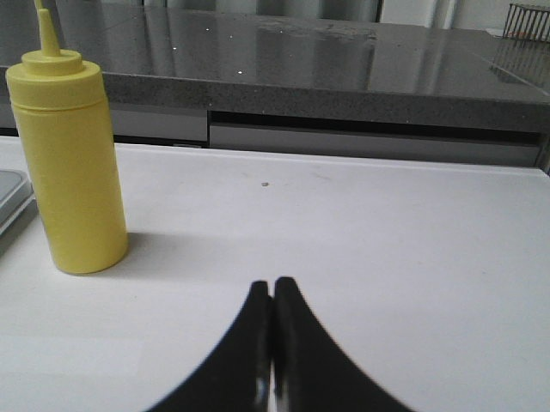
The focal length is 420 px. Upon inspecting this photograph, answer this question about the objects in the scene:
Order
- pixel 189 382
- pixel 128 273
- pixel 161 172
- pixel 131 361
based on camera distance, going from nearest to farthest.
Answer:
pixel 189 382 → pixel 131 361 → pixel 128 273 → pixel 161 172

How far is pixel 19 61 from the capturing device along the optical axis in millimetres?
550

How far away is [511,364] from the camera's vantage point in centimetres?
30.1

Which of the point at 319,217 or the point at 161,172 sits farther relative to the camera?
the point at 161,172

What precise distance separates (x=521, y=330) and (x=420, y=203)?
18.6 centimetres

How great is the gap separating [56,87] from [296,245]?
0.240 meters

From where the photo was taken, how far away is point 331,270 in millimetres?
377

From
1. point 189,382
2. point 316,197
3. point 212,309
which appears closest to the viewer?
point 189,382

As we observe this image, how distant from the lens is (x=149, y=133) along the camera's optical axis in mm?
583

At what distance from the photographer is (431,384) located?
0.931 ft

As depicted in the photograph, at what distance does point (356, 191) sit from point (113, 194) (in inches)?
10.97

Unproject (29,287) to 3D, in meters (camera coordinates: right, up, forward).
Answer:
(-0.192, -0.072, 0.338)

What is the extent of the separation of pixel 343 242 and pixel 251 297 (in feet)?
1.060

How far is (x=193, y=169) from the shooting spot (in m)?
0.529

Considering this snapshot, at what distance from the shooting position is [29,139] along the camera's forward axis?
292mm

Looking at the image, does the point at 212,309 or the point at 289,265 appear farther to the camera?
the point at 289,265

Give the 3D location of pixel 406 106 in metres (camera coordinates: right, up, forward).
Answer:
(0.168, 0.113, 0.535)

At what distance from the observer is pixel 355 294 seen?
35.2 cm

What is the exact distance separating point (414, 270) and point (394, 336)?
0.282 ft

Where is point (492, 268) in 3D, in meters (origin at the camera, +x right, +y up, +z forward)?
(0.203, -0.067, 0.394)

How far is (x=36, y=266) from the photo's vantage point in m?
0.358

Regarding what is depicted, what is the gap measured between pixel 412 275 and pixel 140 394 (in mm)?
240
